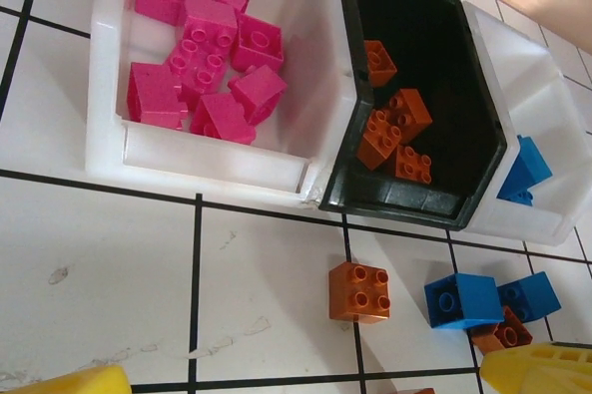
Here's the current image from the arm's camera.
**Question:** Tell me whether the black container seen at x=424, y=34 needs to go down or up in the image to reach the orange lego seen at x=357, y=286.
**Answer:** down

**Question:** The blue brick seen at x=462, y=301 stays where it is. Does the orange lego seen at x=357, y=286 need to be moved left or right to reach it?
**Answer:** right

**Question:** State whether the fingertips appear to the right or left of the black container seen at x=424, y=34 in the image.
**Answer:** left

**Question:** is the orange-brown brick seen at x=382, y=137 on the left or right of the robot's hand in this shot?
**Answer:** right

